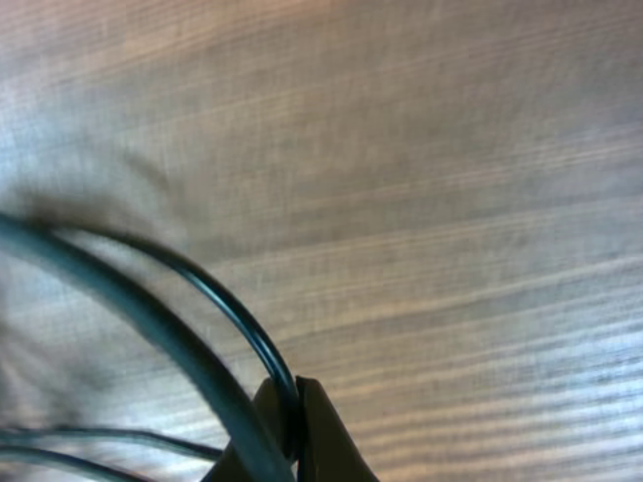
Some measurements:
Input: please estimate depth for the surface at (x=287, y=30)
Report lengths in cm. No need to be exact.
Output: 16 centimeters
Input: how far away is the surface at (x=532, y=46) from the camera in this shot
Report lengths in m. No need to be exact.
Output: 0.16 meters
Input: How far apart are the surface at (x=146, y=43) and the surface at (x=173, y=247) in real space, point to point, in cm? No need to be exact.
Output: 8 centimeters
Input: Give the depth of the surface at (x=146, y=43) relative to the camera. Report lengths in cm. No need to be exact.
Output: 17 centimeters
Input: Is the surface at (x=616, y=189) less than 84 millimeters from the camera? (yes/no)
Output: no
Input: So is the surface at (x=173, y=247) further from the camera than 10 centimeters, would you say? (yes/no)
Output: yes
